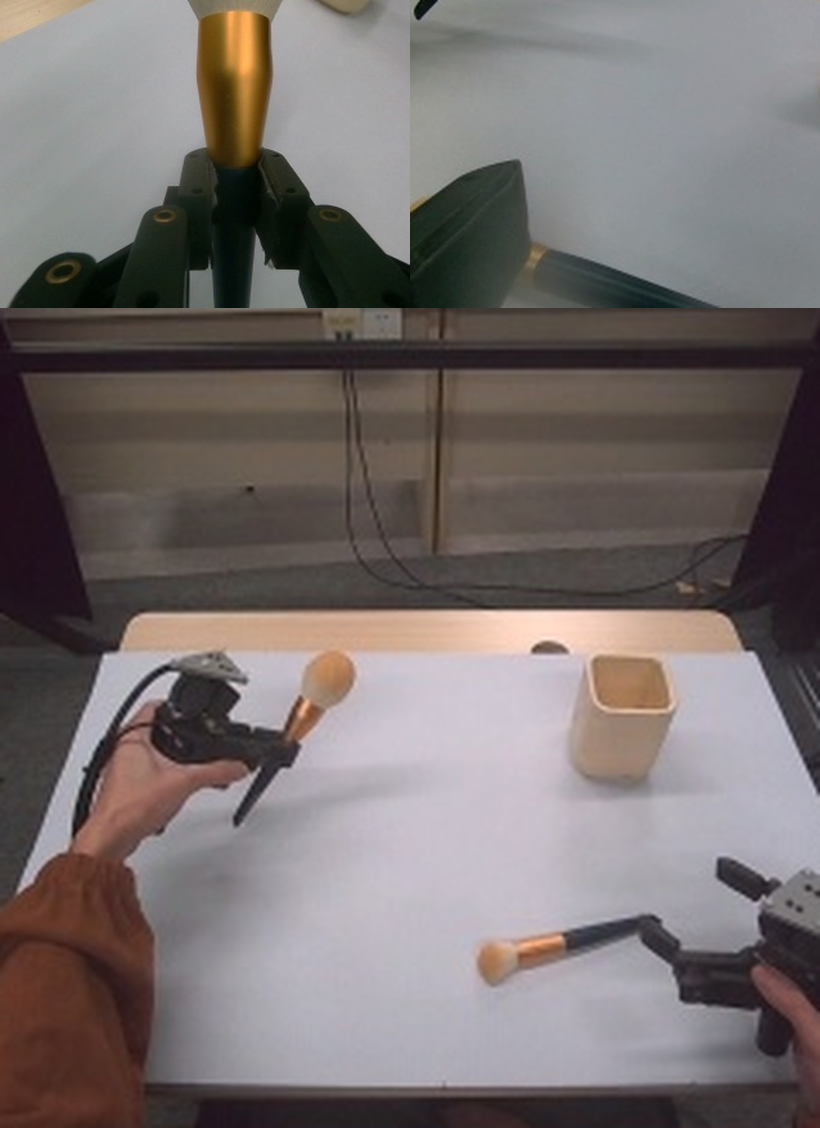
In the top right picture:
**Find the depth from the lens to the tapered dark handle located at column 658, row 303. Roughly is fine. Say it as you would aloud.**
Sixteen centimetres.

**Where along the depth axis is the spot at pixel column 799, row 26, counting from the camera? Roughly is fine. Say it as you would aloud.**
Thirty-six centimetres.

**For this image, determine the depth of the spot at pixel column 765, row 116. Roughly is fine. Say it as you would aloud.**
Twenty-six centimetres.

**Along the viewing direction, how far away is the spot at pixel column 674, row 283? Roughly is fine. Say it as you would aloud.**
Eighteen centimetres.

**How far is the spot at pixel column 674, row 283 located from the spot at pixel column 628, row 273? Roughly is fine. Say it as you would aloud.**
Two centimetres.

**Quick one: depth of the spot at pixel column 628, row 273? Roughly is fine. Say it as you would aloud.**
Nineteen centimetres.

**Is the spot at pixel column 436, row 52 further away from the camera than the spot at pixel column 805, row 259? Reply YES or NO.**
YES.

